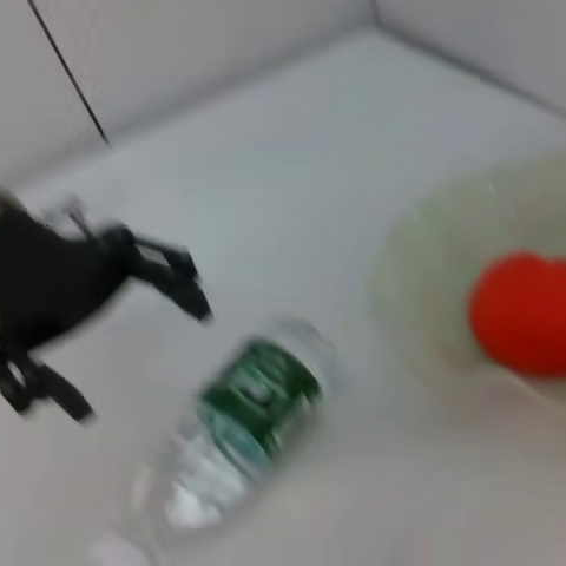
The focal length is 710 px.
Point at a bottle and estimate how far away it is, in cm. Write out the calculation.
Position in the image: (241, 423)
Endpoints: (142, 543), (317, 332)
Size in the image = √((317 - 142)² + (543 - 332)²) = 274 px
Actual size ≈ 15.8 cm
Distance from the camera = focal length · actual size / size in the image = 710 · 15.8 / 274 = 40.9 cm
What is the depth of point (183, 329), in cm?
54.5
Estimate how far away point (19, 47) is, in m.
0.712
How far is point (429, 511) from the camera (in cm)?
39.0
